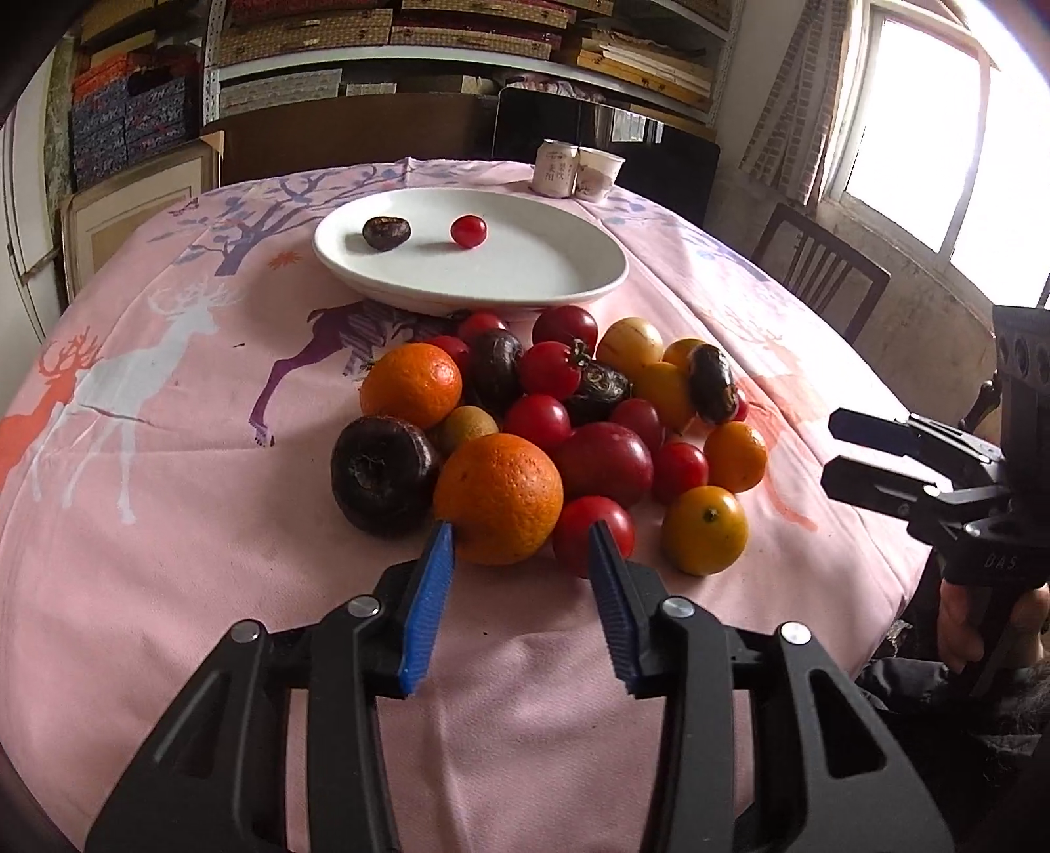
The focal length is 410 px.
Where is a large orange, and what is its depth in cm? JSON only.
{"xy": [498, 499], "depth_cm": 12.2}
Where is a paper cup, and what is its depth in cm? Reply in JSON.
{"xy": [598, 172], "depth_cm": 52.1}
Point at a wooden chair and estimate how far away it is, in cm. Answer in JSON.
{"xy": [820, 276], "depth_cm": 73.7}
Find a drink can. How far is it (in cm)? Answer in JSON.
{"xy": [556, 169], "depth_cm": 51.3}
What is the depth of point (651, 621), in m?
0.075
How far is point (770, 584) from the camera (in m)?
0.148
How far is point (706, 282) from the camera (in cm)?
39.0
